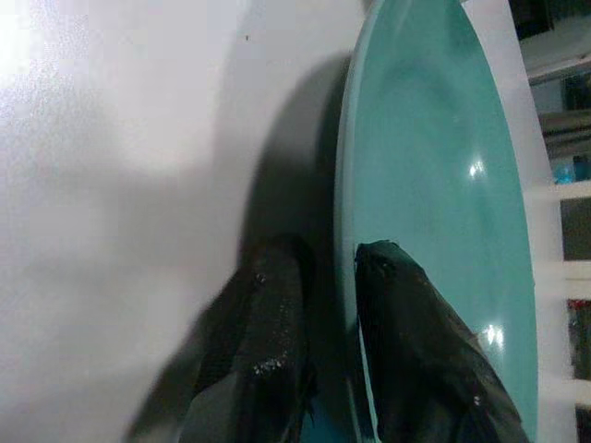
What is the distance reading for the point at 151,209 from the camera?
7.8cm

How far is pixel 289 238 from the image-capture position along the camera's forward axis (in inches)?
3.72

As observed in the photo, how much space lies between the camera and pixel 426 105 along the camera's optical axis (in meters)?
0.17

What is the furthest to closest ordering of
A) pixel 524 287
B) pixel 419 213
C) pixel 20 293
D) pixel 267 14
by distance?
pixel 524 287 > pixel 419 213 > pixel 267 14 > pixel 20 293

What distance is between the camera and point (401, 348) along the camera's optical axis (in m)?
0.07

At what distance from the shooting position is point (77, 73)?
7.0 cm

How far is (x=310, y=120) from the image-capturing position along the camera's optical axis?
118mm

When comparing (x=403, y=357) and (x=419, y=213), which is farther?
(x=419, y=213)

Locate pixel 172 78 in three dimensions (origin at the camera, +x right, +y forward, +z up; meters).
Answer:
(-0.028, 0.085, 0.032)

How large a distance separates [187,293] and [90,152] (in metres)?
0.03

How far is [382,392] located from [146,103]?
7.5 cm

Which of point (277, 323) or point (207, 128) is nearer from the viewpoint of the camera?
point (277, 323)

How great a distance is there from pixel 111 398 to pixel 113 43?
69 mm

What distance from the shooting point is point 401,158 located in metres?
0.15

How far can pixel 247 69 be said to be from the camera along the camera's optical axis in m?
0.10

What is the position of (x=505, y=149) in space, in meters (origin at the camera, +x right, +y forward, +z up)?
(0.119, 0.214, 0.041)

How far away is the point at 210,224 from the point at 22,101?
41 mm

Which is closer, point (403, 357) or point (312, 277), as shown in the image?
point (403, 357)

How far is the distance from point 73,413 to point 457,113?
0.20 metres

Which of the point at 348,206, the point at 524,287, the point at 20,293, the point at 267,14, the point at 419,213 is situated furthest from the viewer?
the point at 524,287

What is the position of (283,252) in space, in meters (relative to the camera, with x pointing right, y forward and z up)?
(-0.003, 0.087, -0.007)

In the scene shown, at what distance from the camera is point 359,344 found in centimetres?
7.5

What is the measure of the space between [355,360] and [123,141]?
0.06m
